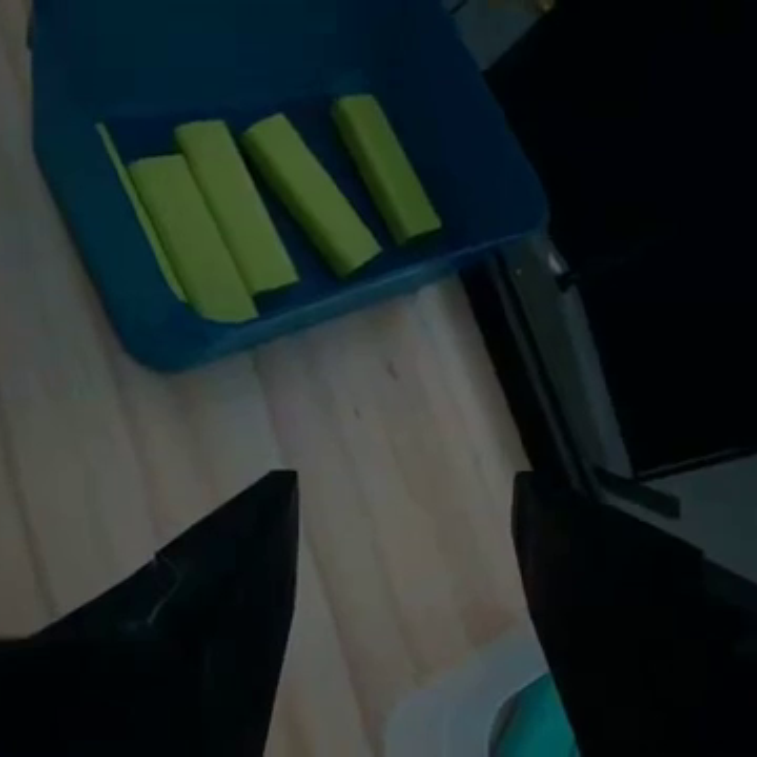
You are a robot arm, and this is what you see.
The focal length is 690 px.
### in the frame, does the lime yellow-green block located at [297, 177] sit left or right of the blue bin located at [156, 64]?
right

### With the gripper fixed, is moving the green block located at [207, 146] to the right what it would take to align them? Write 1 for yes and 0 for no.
1

